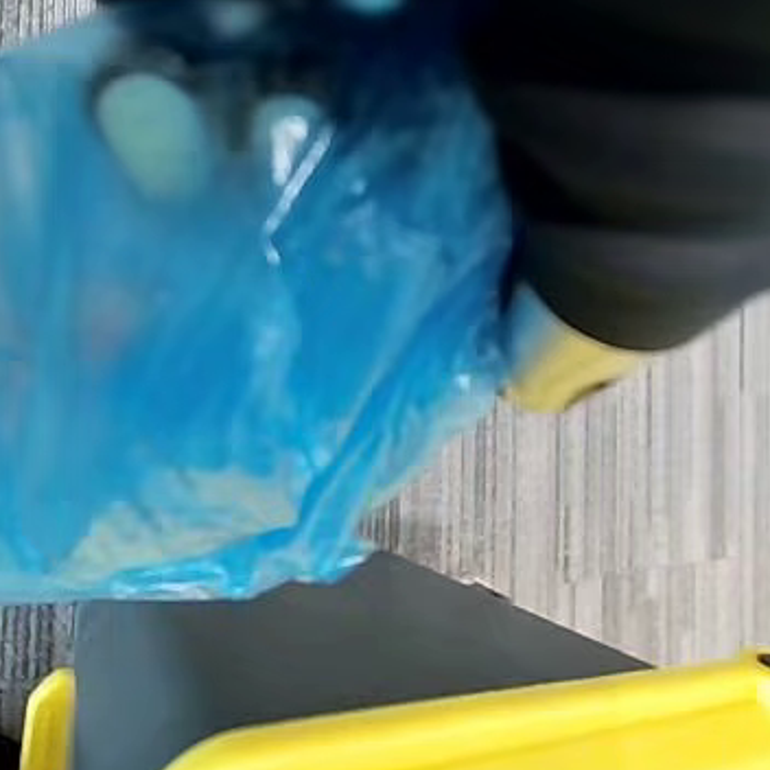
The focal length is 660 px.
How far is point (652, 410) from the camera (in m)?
0.820
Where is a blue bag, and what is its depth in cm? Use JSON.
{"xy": [184, 283], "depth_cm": 8.2}
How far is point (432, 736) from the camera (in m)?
0.209
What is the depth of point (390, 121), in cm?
7.8
